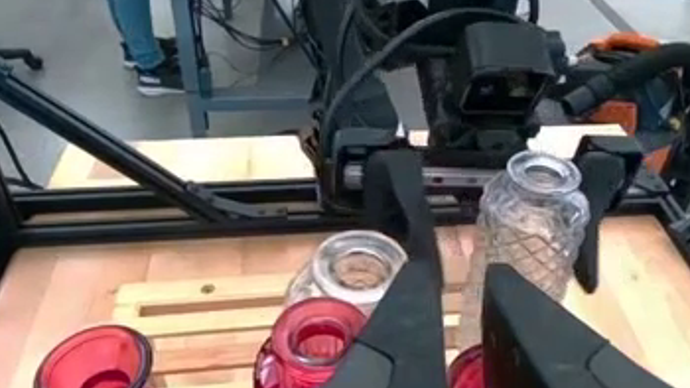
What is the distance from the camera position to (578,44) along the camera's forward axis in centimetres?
283.1

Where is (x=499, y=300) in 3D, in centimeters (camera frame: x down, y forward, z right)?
(1.5, 8.8, 2.2)

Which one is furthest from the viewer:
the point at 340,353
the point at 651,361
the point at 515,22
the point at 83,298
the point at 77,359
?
the point at 83,298

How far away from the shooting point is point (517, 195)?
0.31 m

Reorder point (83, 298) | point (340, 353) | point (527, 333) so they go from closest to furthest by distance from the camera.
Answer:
1. point (527, 333)
2. point (340, 353)
3. point (83, 298)

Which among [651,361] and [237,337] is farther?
[651,361]

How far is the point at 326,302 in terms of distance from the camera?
241 millimetres

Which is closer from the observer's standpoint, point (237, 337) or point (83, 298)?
point (237, 337)

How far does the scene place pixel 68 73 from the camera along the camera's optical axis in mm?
2639

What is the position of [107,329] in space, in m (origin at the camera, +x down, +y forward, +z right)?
(0.055, 0.267, -0.096)

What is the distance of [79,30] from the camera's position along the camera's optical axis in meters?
2.96

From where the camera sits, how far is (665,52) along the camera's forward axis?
150.2cm

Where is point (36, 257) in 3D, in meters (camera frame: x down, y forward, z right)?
(0.065, 0.687, -0.318)

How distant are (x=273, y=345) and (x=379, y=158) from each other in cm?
14.8

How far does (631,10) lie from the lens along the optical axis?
3.14 meters

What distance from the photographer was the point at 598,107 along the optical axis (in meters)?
1.48

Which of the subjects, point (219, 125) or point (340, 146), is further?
point (219, 125)

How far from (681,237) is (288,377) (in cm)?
59.2

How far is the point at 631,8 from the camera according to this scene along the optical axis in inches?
124.42

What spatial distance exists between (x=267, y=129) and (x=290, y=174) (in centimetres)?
148.5

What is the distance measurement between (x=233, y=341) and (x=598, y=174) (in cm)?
23.6

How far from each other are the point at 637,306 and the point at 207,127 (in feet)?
5.78

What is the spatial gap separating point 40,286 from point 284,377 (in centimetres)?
51.3
